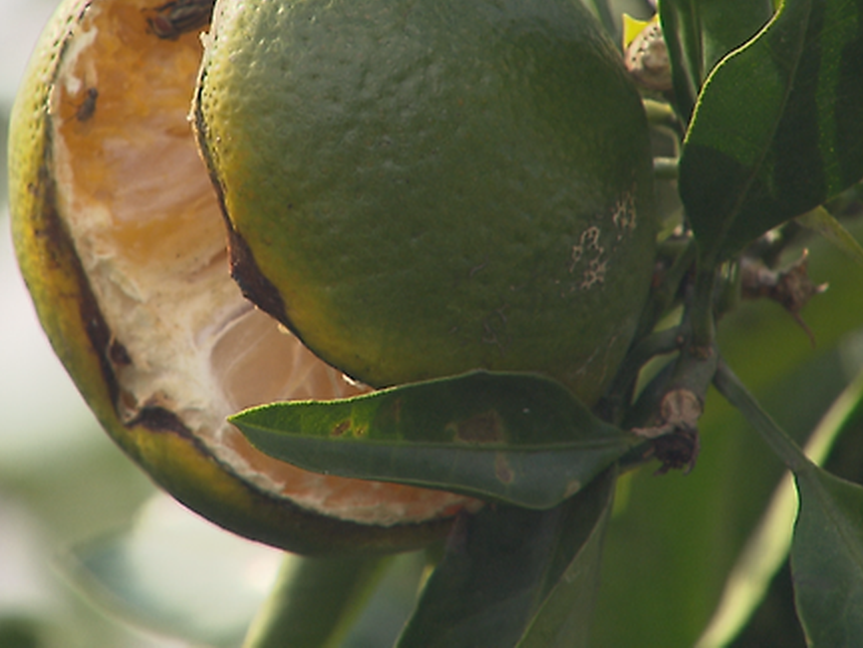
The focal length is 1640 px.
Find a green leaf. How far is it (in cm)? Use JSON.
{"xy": [447, 435], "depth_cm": 14.6}
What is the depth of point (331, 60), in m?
0.142
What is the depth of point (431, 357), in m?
0.147
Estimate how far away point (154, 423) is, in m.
0.170
